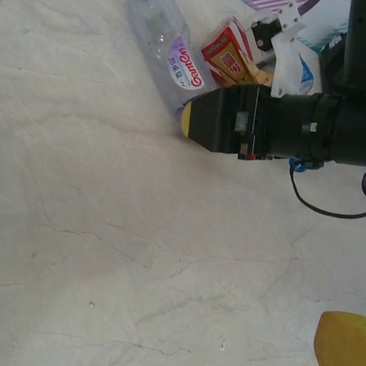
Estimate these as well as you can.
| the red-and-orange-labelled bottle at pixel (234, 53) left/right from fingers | Right by 12.0 cm. |
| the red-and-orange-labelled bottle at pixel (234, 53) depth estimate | 42.2 cm. |
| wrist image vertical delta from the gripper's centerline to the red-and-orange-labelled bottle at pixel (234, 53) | Up by 4.3 cm. |
